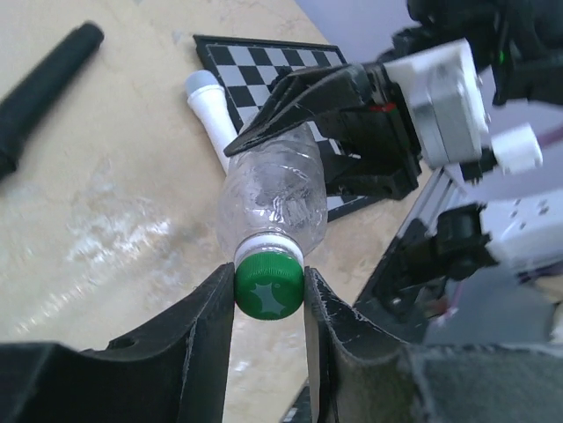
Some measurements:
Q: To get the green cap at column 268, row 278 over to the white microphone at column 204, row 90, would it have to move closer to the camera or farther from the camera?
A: farther
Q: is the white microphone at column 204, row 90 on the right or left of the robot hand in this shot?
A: left
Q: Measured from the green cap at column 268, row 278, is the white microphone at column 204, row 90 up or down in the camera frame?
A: up
